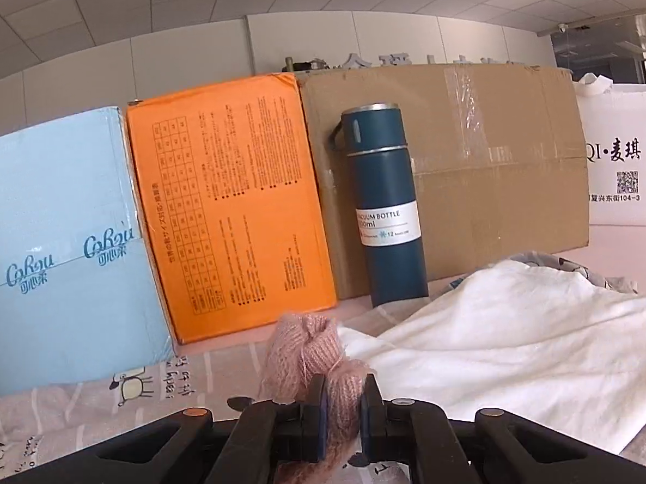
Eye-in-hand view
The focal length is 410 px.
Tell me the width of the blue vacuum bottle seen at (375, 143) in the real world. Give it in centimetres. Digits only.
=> 6
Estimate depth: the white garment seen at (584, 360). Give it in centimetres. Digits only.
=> 21
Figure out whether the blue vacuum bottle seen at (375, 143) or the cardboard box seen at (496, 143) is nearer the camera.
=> blue vacuum bottle
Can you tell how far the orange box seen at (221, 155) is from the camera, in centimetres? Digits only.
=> 43
